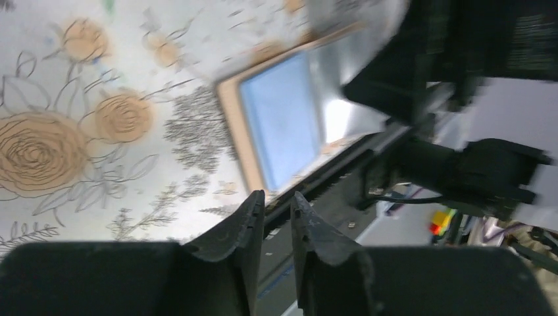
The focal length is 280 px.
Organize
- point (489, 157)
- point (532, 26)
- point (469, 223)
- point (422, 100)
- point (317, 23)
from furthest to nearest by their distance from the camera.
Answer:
1. point (469, 223)
2. point (489, 157)
3. point (317, 23)
4. point (422, 100)
5. point (532, 26)

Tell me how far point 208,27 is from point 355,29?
15.2 centimetres

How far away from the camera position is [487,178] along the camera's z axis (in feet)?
1.001

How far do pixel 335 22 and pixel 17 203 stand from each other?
0.246 metres

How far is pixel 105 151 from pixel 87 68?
4.3 cm

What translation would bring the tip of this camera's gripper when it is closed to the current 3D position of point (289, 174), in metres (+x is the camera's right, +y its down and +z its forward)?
(0.010, -0.006, 0.110)

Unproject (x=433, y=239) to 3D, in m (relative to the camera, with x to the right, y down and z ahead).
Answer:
(0.384, 0.197, 0.706)

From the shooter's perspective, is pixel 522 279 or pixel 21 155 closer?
pixel 522 279

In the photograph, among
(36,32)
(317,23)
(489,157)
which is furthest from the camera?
(489,157)

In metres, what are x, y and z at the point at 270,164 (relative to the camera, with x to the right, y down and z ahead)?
(-0.008, 0.003, 0.239)

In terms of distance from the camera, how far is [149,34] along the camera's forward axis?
0.148 meters

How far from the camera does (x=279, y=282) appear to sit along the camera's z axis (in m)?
0.297

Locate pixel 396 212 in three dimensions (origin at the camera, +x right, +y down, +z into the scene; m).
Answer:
(0.194, 0.087, 0.470)

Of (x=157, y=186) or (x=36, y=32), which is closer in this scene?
(x=36, y=32)

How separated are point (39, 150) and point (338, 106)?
0.230m

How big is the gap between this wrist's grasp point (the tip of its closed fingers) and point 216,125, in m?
0.073

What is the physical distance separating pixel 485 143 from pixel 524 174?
0.051 metres

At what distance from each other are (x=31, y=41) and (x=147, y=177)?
84 mm

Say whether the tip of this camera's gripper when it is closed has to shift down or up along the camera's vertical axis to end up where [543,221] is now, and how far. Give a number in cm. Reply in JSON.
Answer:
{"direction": "down", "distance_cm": 4.3}

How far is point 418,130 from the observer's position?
41.4cm

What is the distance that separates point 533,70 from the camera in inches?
6.47

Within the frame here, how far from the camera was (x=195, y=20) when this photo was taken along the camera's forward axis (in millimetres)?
162

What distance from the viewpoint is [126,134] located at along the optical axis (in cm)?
15.5

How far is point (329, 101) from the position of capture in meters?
0.265

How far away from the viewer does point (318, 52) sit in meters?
0.237

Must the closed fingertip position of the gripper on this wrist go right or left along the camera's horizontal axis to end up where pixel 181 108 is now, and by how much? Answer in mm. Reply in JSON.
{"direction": "left", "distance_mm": 58}

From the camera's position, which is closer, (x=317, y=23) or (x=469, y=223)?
(x=317, y=23)
